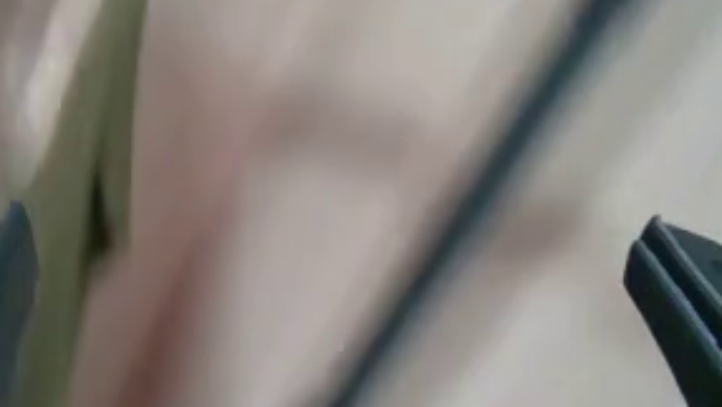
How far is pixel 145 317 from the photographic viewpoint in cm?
68.7

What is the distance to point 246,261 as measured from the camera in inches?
25.82

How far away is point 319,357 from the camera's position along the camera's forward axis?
2.328 ft

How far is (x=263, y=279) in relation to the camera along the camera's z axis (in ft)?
2.18

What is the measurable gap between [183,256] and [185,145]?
0.333 feet

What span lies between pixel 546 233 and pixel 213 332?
0.28 meters

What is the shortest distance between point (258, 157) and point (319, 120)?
54 millimetres

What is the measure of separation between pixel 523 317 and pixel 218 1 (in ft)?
1.15

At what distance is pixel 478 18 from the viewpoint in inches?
21.58

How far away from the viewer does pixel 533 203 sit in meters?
0.63

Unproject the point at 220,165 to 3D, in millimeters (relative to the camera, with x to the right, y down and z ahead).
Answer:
(-103, -27, 607)

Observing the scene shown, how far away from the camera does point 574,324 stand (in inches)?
27.41

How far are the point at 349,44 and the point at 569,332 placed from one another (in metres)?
0.31

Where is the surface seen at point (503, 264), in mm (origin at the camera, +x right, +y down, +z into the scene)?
(111, 49, 662)

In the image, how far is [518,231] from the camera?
646 millimetres

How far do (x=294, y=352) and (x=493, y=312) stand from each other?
17.1 cm

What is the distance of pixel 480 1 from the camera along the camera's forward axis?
542 millimetres

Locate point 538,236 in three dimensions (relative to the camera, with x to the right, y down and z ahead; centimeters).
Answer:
(13.4, 2.7, 64.8)
